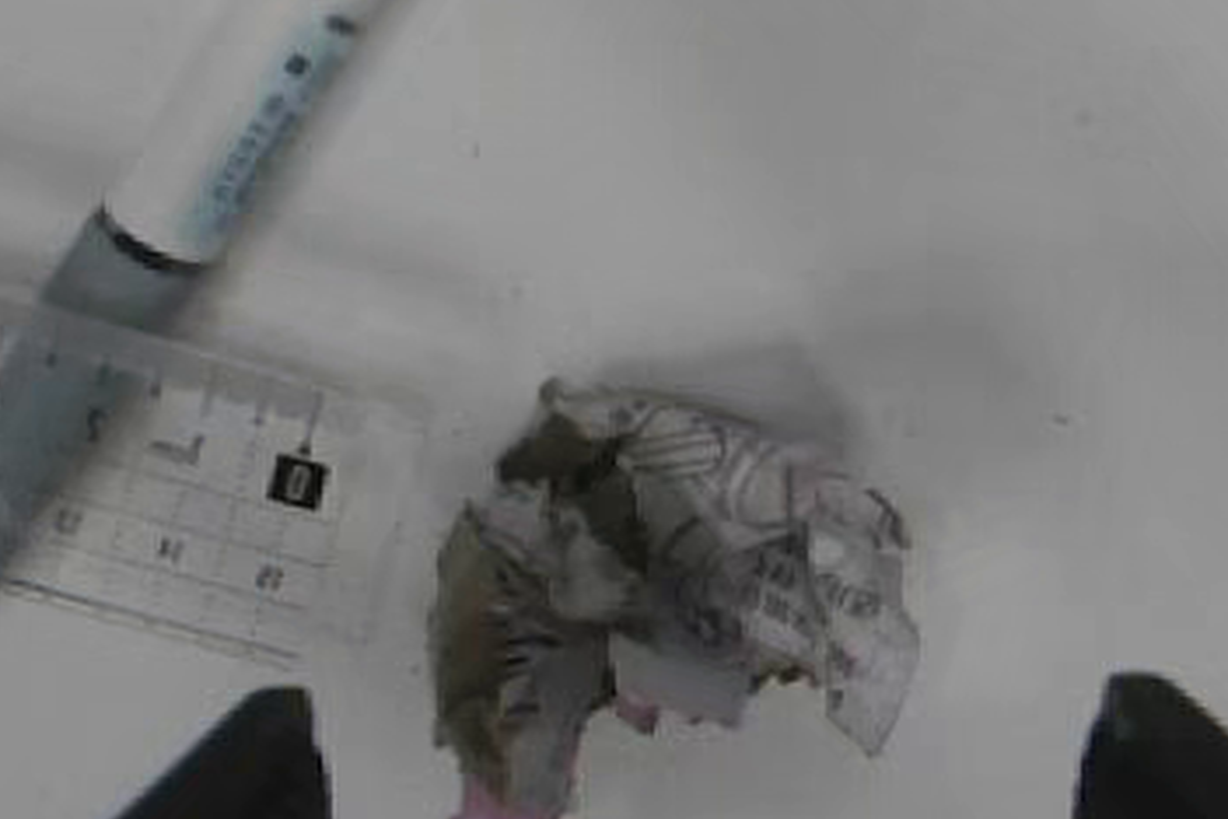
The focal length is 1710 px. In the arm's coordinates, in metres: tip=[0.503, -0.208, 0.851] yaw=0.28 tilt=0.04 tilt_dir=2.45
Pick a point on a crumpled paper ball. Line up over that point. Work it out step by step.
Crumpled paper ball: pixel (669, 593)
Going straight down, the gripper lands at: (696, 408)
Gap right in the image ≈ -0.002 m
Gap up in the image ≈ -0.016 m
Image right, in the arm's axes = (cos(yaw), sin(yaw)) = (cos(0.28), sin(0.28)) = (0.961, 0.276)
Image up, in the arm's axes = (-sin(yaw), cos(yaw)) = (-0.276, 0.961)
Move = gap right · image right + gap up · image up = -0.002 · (0.961, 0.276) + (-0.016) · (-0.276, 0.961) = (0.002, -0.016) m
Goal = tip + move = (0.503, -0.208) + (0.002, -0.016) = (0.505, -0.224) m
Distance to move = √(0.002² + (-0.016)²) = 0.016 m
Lined up before moving (within 0.02 m)? 0.016 < 0.02, so yes
